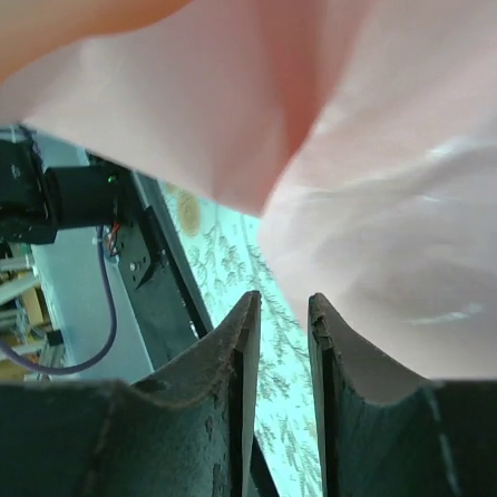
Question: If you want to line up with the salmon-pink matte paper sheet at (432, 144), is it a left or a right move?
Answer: right

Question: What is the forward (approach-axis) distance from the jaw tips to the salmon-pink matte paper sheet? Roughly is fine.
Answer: 73 millimetres

